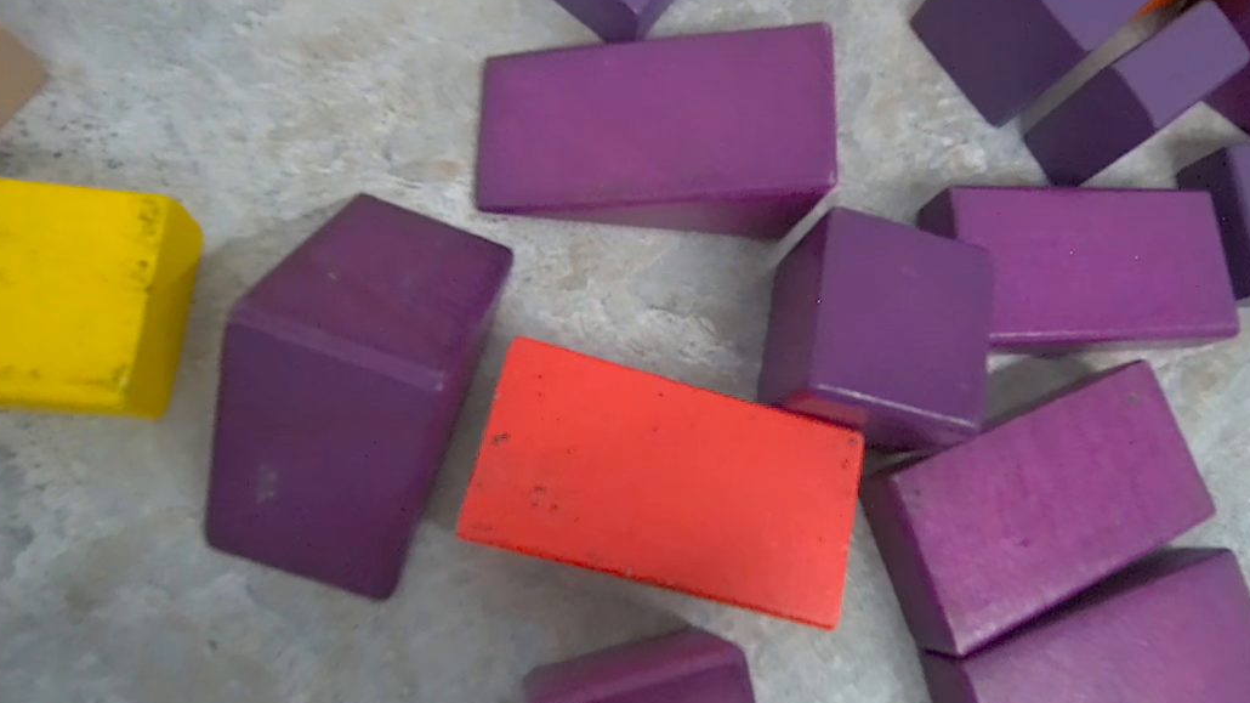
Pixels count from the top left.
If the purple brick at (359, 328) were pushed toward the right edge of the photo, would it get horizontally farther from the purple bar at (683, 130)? No
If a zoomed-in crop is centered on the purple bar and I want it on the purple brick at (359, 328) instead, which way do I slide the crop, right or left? Left
